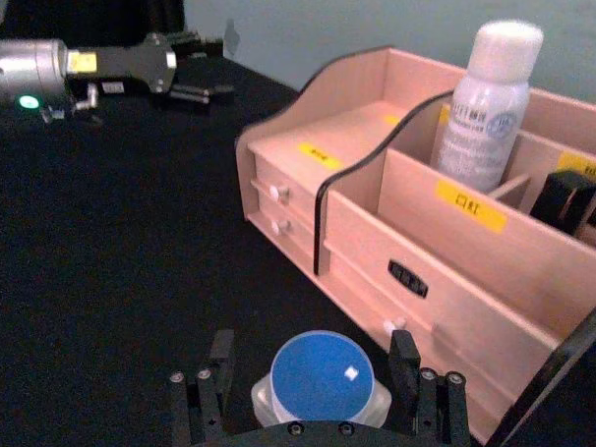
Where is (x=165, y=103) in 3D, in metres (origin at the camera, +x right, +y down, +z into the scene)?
(-0.124, -0.113, 0.360)

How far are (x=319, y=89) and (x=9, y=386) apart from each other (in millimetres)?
335

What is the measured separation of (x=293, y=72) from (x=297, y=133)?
36.8cm

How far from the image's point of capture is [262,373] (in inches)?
10.36

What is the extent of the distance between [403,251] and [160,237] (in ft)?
0.797

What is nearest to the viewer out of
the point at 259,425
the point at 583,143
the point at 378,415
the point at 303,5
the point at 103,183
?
the point at 378,415

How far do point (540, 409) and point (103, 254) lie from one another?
0.359 m

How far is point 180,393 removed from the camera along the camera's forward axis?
0.130 metres

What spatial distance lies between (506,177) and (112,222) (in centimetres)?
36.0

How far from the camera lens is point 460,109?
9.63 inches

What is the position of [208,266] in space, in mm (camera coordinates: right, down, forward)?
(-80, 38, 343)

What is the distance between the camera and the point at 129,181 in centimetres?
45.1

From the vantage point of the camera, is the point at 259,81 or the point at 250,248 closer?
the point at 250,248

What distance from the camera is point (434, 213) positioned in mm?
275

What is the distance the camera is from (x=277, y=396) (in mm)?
193

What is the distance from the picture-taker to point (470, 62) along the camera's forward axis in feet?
0.777

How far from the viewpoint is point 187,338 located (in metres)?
0.285

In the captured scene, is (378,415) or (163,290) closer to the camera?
(378,415)

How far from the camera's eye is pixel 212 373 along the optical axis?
0.455ft

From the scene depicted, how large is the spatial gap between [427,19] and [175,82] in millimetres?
293

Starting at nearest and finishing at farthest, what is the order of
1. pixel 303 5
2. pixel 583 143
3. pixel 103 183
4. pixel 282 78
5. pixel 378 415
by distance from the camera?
1. pixel 378 415
2. pixel 583 143
3. pixel 103 183
4. pixel 303 5
5. pixel 282 78

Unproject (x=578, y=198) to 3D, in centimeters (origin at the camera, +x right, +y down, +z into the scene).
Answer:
(15.8, -1.4, 21.8)

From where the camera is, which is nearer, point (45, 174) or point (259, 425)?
point (259, 425)
